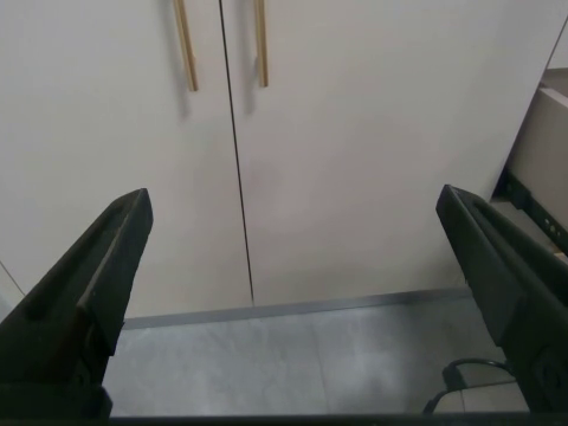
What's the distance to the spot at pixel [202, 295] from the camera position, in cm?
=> 72.8 cm
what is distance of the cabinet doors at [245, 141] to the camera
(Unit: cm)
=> 51.7 cm
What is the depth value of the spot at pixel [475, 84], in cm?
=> 50.9 cm
